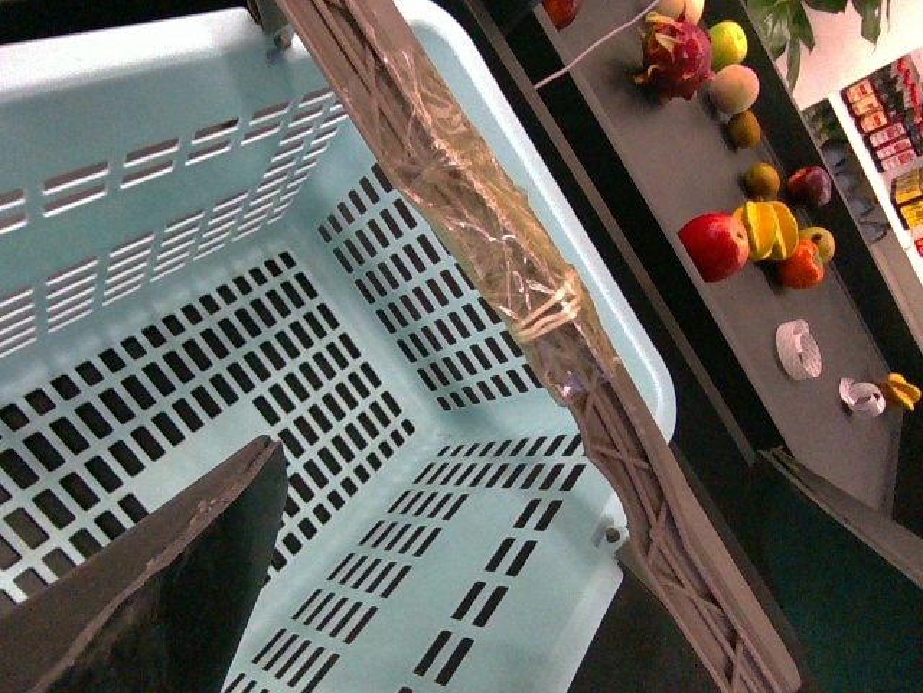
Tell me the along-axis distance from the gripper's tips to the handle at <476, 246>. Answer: approx. 2.4 centimetres
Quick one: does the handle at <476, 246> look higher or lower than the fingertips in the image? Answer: higher
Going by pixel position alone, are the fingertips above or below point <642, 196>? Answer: below
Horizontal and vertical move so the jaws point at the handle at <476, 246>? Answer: left: 0.7 centimetres, up: 3.1 centimetres
